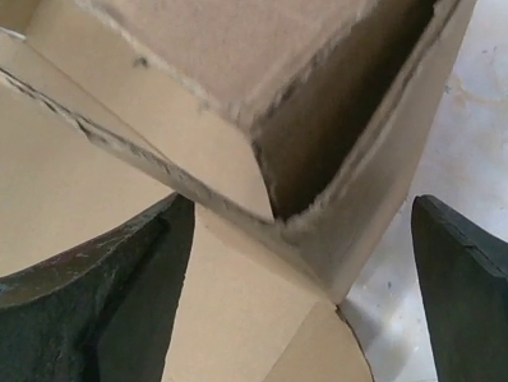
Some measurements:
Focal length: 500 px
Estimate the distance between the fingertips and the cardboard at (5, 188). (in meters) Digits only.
0.249
